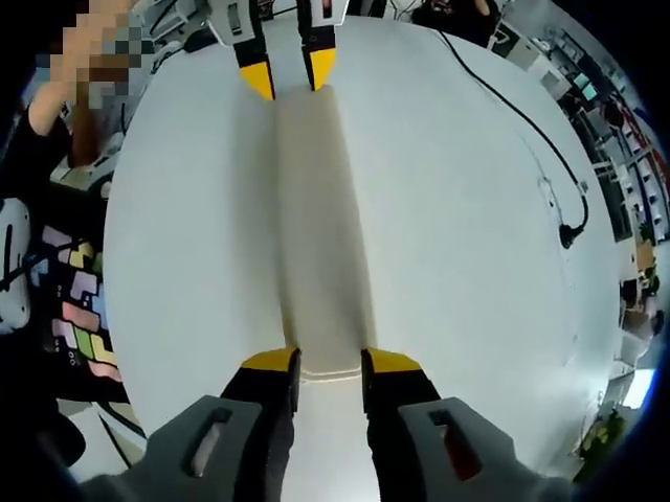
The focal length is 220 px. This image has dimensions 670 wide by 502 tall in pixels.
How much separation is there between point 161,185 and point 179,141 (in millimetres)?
54

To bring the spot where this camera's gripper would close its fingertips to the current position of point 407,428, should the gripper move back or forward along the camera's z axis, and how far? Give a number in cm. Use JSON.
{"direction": "back", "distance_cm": 8.2}

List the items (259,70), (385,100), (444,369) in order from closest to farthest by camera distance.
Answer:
1. (259,70)
2. (444,369)
3. (385,100)

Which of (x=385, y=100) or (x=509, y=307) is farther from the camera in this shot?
(x=385, y=100)

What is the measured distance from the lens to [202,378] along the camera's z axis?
0.135 meters

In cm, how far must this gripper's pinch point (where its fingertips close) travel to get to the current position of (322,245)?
6.1

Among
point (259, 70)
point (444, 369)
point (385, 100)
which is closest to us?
point (259, 70)

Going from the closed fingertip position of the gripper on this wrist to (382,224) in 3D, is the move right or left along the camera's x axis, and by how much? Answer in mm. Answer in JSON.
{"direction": "right", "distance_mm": 28}

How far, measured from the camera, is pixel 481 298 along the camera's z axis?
6.40 inches

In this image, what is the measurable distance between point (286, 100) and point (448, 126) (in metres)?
0.179

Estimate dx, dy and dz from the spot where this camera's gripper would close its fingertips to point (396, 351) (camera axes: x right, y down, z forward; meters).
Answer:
(0.037, 0.022, 0.023)

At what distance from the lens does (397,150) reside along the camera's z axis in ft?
0.603

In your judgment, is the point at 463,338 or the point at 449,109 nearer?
the point at 463,338

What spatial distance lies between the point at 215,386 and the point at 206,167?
0.621 feet

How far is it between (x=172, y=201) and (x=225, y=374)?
157 millimetres

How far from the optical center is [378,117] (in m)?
0.191

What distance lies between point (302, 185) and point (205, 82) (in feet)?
0.801

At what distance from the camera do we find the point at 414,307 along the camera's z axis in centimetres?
15.8

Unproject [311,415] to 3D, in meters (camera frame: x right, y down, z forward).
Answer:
(-0.016, 0.128, 0.136)

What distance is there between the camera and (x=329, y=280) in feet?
0.411

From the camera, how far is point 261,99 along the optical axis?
0.618 feet

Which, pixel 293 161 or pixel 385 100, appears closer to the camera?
pixel 293 161

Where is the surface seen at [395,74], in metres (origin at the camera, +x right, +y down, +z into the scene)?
(0.082, -0.229, 0.212)

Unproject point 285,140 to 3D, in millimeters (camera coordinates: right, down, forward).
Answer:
(-35, -82, 148)

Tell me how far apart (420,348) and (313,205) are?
0.438 feet

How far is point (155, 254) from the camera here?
0.151 meters

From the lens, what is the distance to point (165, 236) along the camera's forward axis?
0.155 m
